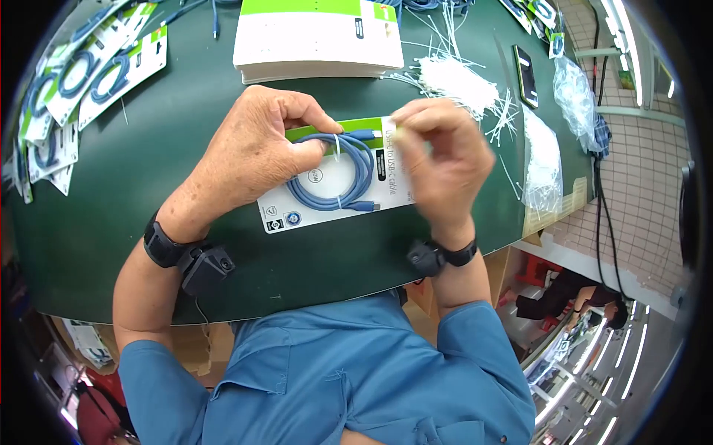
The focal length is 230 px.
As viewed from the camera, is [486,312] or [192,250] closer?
[192,250]

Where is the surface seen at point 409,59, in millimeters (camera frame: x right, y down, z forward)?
(90, -240, 272)

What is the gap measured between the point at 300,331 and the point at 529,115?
23.96 inches

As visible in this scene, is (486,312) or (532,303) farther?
(532,303)

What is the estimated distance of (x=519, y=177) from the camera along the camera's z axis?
37.8 centimetres

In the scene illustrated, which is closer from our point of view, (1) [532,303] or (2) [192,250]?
(2) [192,250]

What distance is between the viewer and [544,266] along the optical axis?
1.413 metres

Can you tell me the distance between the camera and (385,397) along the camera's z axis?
6.16 inches

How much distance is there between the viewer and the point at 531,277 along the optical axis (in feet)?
5.041

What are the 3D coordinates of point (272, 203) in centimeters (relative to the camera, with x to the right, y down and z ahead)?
(-7.7, -1.6, 22.0)

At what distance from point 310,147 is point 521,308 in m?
2.383

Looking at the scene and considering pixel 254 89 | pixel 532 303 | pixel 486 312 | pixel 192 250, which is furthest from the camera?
pixel 532 303

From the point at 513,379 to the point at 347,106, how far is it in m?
0.390

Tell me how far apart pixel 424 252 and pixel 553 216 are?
0.563m

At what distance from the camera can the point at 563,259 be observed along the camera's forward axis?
2.980ft

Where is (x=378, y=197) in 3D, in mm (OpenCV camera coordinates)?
(31, -23, 238)

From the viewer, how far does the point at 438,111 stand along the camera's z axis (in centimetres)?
14.7

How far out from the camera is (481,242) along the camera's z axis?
37.6 centimetres

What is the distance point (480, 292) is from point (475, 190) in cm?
21.2

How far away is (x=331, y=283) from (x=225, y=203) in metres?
0.196

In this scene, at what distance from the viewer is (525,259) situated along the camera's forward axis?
5.405 ft

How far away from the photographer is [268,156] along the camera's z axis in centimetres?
15.2

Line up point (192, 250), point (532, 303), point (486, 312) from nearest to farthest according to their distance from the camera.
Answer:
1. point (192, 250)
2. point (486, 312)
3. point (532, 303)
